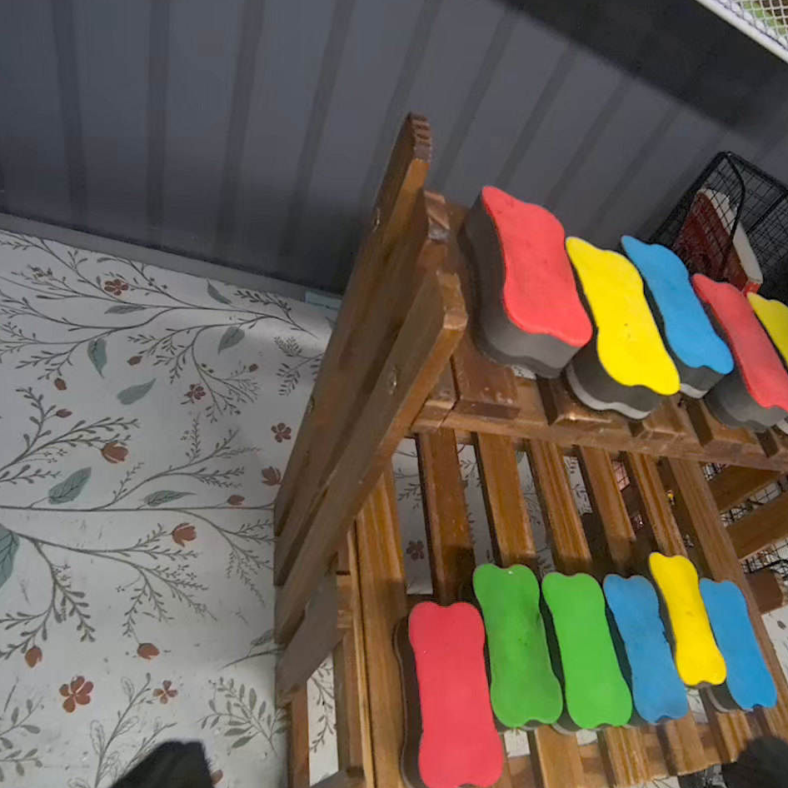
gripper aperture needed for the bottom red eraser at (461,746) (millimetres)? A rough figure will do. Write numbers in words.
Answer:
thirty-one millimetres
distance from camera to the top red eraser at (544,306) (millimetres)? A rough figure will do. Write numbers in words.
Answer:
one hundred eighty-seven millimetres
Measure the straight-line distance from the bottom red eraser at (461,746) to the top red eraser at (544,306). Give it in millimetres. A rough figure will do. Write numbers in words.
Answer:
one hundred sixty-one millimetres
How far back from the lens is the blue eraser at (633,597) (millimetres)? A rough figure will do. Write numbers in words.
Answer:
three hundred one millimetres
